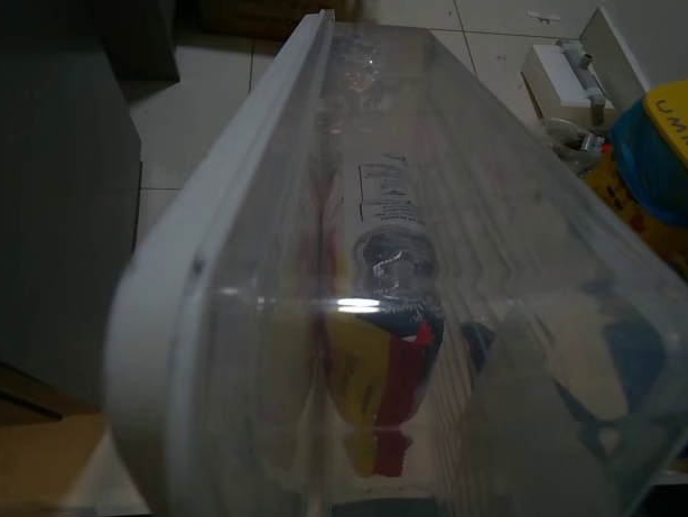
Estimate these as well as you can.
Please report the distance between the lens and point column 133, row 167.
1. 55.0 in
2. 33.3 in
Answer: 2
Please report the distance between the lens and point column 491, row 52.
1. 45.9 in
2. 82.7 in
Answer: 1
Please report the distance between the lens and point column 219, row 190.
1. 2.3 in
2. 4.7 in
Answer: 2
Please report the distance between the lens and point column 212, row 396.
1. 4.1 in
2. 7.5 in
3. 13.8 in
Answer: 1
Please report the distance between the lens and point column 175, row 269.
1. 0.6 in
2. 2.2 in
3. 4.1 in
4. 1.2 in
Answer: 3
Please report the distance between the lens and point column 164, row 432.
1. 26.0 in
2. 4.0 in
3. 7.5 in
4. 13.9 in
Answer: 2
